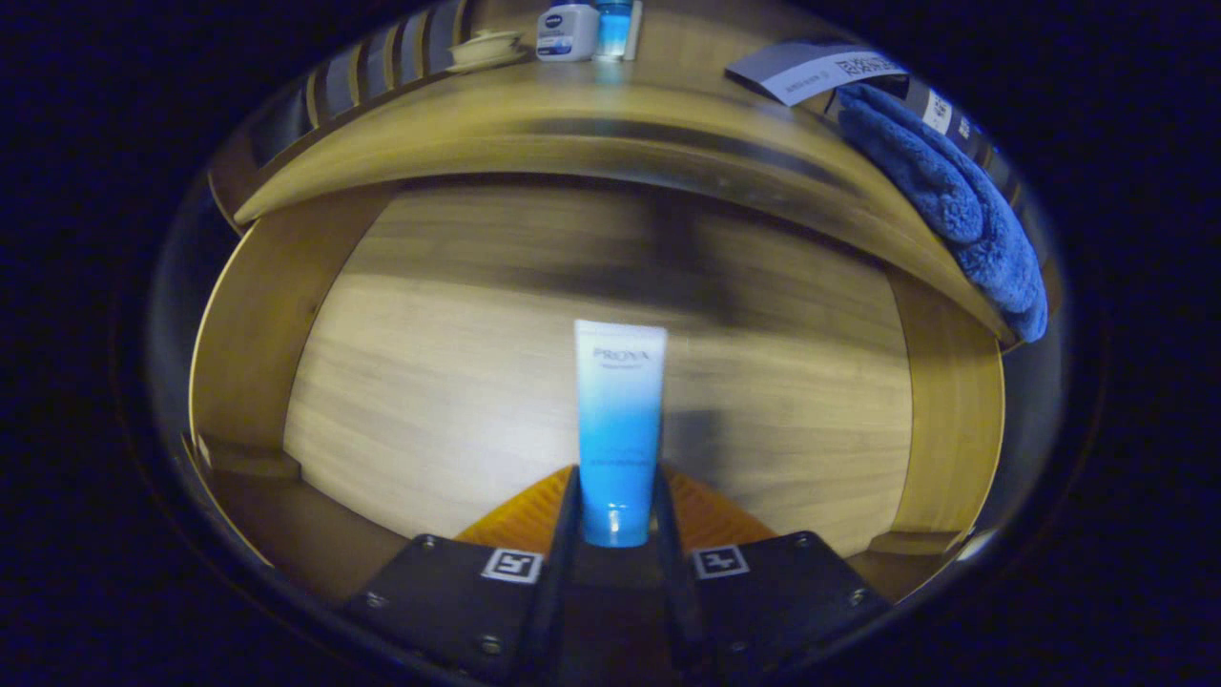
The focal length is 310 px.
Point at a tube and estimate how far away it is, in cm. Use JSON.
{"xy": [612, 456], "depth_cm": 11.6}
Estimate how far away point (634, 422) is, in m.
0.115
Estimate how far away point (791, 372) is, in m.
0.182
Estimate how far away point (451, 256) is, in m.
0.176
